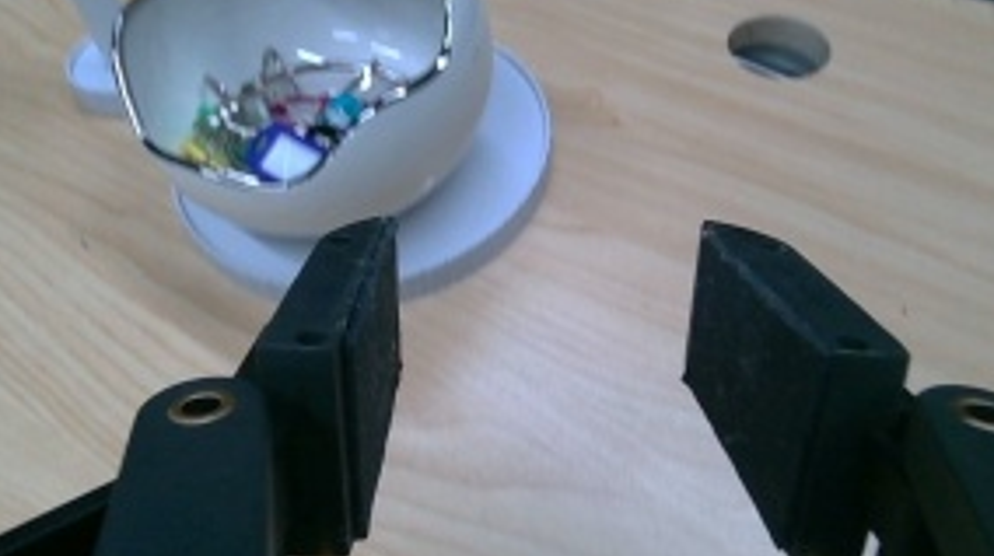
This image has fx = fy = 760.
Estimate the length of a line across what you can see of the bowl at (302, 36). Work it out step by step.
Actual size ≈ 12.9 cm
Edges: (132, 117), (477, 2)
Apparent size = sqrt((477 - 132)^2 + (117 - 2)^2) = 364 px
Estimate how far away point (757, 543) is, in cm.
23.7
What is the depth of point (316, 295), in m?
0.085
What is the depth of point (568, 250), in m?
0.310
